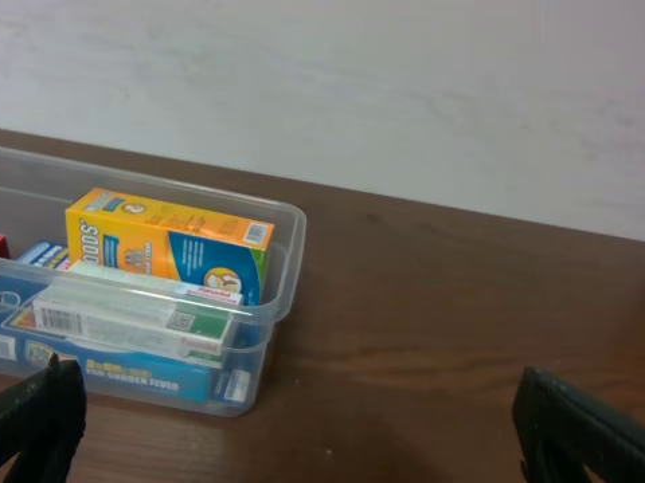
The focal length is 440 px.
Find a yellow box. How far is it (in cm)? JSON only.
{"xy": [133, 234], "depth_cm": 30.2}
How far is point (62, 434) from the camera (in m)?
0.09
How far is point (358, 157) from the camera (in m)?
0.60
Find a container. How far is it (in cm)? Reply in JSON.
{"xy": [2, 189], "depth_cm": 33.6}
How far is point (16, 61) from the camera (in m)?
0.56
